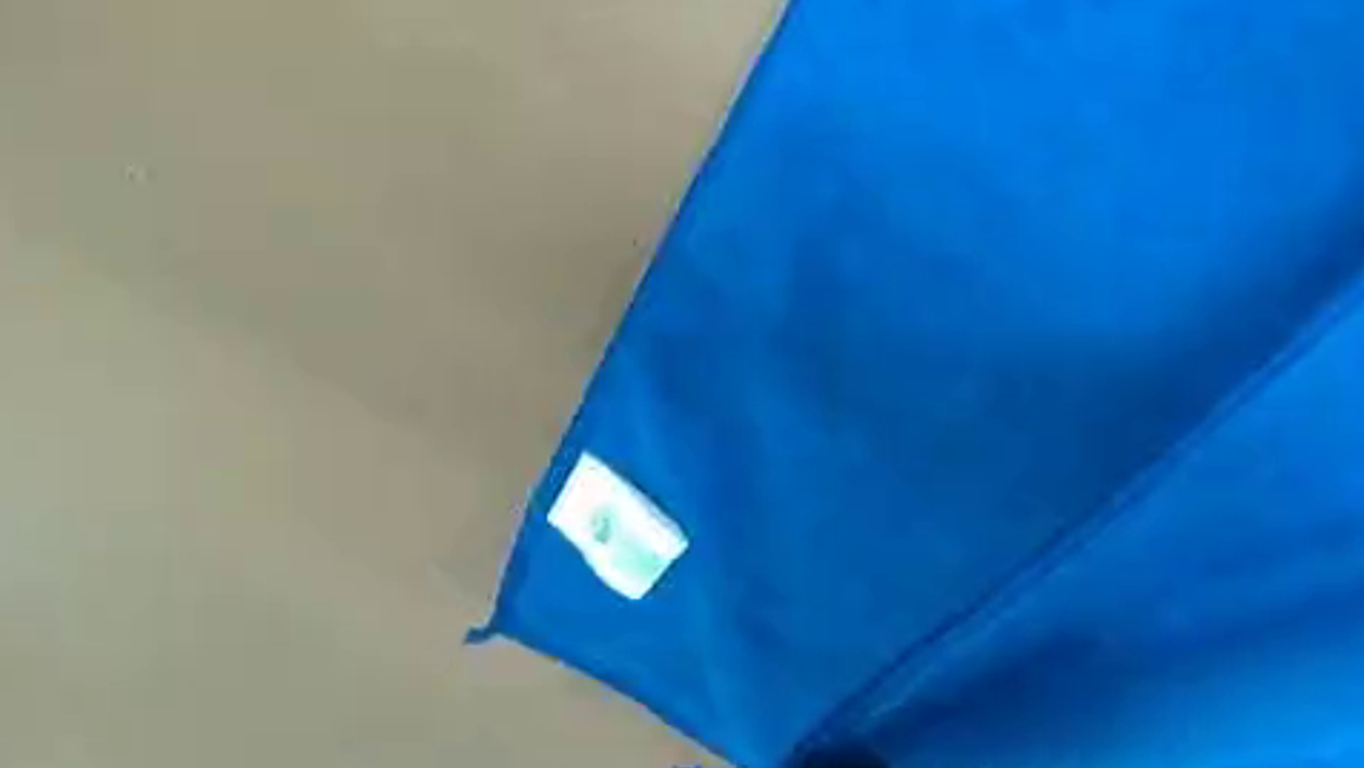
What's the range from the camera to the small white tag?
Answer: Around 280 mm.
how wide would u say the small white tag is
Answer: Around 33 mm.
